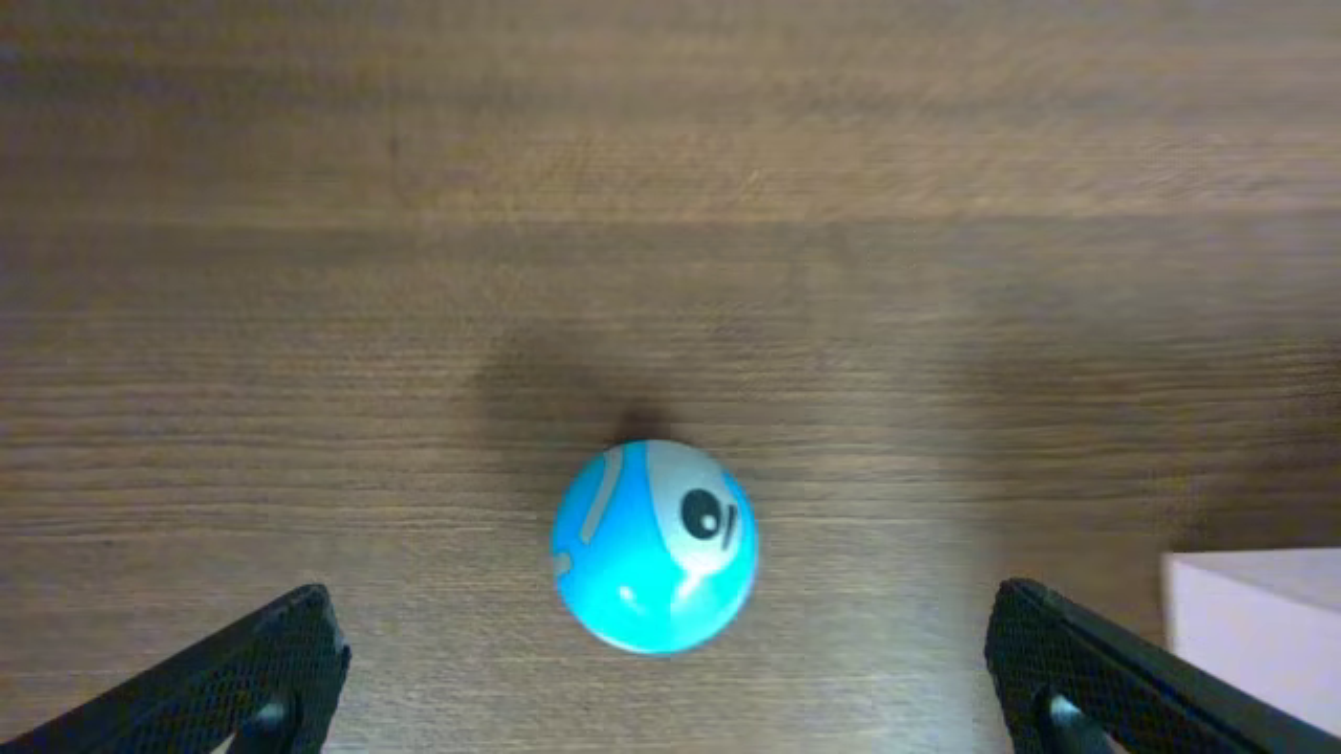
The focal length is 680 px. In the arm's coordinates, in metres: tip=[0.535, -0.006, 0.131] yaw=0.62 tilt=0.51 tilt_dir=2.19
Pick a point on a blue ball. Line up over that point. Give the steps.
Blue ball: pixel (654, 543)
Where the gripper would land: (668, 522)
Error right in the picture ≈ -0.003 m
Error up in the picture ≈ -0.005 m
Picture right, in the arm's axes = (cos(yaw), sin(yaw)) = (cos(0.62), sin(0.62)) = (0.814, 0.581)
Picture up, in the arm's axes = (-sin(yaw), cos(yaw)) = (-0.581, 0.814)
Move = error right · picture right + error up · picture up = -0.003 · (0.814, 0.581) + (-0.005) · (-0.581, 0.814) = (0.000, -0.006) m
Goal = tip + move = (0.535, -0.006) + (0.000, -0.006) = (0.535, -0.012) m
Length of the move = √(0.000² + (-0.006)²) = 0.006 m
Lined up already (within 0.02 m)? 0.006 < 0.02, so yes
